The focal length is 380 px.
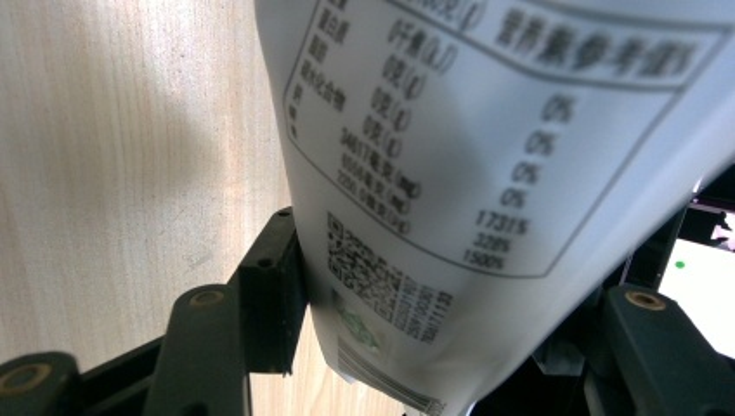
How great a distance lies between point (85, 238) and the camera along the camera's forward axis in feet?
0.44

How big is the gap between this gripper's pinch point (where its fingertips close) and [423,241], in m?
0.06

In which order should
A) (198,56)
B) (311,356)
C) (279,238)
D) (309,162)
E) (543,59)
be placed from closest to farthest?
(543,59) → (309,162) → (279,238) → (198,56) → (311,356)

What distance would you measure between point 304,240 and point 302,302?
0.060ft

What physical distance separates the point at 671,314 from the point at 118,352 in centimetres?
18.2

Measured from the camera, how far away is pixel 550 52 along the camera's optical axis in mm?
39

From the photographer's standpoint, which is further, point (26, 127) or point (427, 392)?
point (26, 127)

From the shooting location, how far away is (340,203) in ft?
0.20

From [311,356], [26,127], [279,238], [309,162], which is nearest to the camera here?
[309,162]

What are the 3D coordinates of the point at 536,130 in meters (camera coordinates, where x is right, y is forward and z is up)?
(0.019, 0.043, 0.009)

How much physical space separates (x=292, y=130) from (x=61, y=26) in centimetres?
10.6

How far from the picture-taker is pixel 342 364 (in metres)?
0.09

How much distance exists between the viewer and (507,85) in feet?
0.14

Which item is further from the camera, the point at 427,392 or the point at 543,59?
the point at 427,392

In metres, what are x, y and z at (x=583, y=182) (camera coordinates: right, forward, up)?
(0.026, 0.045, 0.003)

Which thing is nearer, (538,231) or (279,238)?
(538,231)

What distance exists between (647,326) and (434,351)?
36mm

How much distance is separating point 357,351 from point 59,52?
0.13 m

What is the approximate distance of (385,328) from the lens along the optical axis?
0.241 ft

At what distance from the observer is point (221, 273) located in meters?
0.18

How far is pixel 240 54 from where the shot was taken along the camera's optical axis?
16.0cm

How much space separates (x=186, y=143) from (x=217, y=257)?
55 mm

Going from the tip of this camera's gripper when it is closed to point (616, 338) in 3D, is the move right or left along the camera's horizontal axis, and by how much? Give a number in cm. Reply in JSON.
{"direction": "right", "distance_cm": 3.4}

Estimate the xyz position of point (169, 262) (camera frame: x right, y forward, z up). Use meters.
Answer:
(-0.084, 0.159, -0.023)

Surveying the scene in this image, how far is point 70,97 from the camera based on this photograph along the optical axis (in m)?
0.12

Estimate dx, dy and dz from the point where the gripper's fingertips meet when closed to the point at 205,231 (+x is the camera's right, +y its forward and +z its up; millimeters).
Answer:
(-81, 56, -4)

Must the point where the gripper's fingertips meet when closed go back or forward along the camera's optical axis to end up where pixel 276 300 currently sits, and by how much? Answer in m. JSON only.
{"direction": "back", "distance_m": 0.036}
